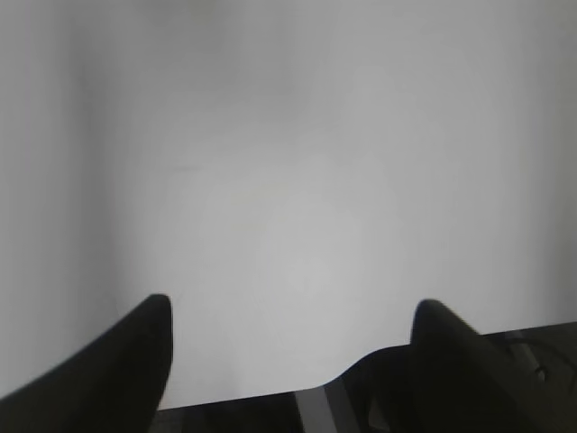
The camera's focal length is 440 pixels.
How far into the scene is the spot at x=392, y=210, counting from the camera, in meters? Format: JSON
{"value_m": 0.309}
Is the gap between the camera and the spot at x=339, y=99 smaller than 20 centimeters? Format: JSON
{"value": false}
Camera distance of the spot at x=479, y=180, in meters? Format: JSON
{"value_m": 0.307}
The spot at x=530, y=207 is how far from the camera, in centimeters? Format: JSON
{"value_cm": 31.2}
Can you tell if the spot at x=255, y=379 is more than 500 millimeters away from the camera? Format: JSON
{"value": false}
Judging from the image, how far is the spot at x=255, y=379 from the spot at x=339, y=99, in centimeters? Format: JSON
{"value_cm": 20.9}
